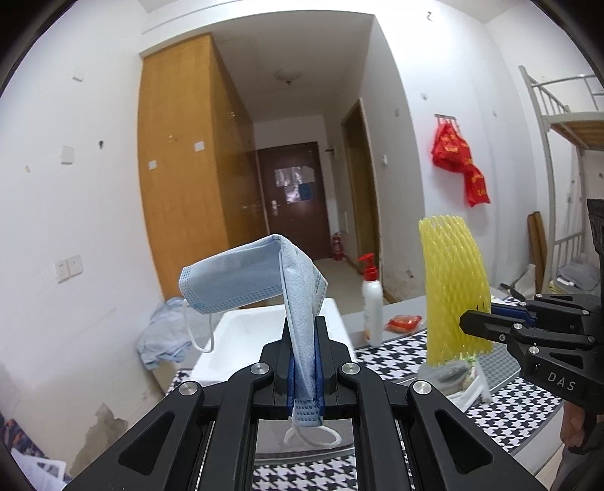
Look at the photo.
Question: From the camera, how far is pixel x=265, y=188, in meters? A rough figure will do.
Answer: 3.67 meters

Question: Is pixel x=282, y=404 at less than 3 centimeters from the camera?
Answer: No

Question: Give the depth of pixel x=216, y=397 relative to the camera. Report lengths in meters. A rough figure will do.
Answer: 0.07 meters

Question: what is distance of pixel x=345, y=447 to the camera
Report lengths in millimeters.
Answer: 242 millimeters

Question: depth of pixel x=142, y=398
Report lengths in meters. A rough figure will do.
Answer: 0.90 meters

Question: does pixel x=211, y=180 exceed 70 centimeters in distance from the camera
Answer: Yes

